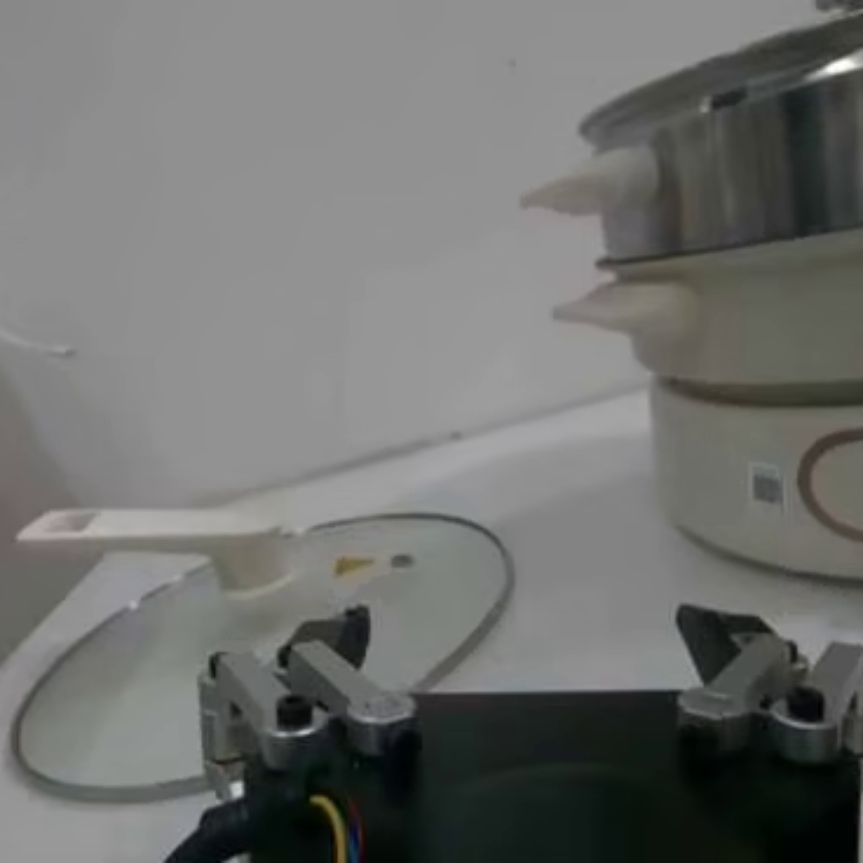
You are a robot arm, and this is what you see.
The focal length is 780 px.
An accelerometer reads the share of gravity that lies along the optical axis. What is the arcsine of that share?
14°
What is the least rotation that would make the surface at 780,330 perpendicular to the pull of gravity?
87°
